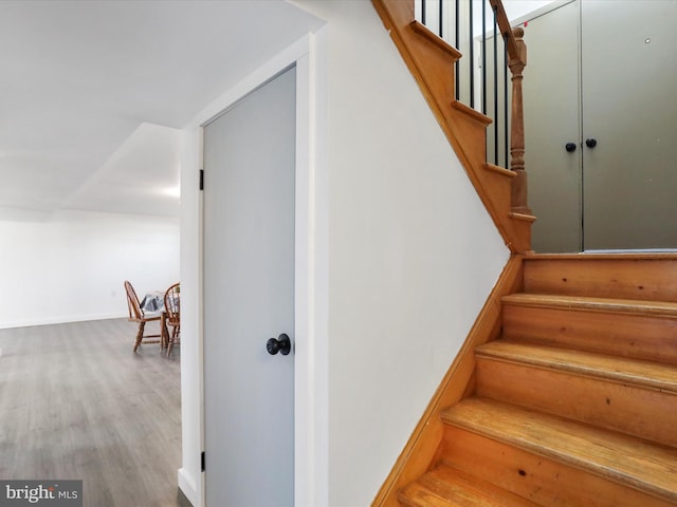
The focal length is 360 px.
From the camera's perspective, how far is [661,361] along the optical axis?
1286 mm

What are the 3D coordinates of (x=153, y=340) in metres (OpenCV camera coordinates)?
(-2.75, 1.30, 5.39)

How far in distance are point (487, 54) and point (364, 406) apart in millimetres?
3086

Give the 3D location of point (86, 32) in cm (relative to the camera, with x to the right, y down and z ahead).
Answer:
(-78, -68, 112)

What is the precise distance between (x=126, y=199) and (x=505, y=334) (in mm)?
6159

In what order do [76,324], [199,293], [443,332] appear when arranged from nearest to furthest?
1. [443,332]
2. [199,293]
3. [76,324]

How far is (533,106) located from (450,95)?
1883 millimetres

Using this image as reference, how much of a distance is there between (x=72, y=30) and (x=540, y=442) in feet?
6.28

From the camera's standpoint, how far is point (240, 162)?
145 centimetres

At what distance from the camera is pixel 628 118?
251cm

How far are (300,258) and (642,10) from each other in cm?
307

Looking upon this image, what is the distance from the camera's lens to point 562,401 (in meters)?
1.28

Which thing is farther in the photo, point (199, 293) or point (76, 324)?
point (76, 324)

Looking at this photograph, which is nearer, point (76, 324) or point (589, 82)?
point (589, 82)

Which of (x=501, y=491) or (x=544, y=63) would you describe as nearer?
(x=501, y=491)

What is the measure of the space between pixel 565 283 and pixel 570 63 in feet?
6.55

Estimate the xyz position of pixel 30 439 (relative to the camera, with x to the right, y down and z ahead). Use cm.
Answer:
(-207, 125, 242)

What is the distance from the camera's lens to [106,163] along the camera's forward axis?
2.97 m

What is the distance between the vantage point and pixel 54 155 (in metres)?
2.59

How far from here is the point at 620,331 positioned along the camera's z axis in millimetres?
1372

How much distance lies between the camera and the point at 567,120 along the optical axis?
274 cm

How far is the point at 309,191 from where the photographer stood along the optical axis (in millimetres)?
1081

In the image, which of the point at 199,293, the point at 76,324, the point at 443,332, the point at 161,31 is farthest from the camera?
the point at 76,324
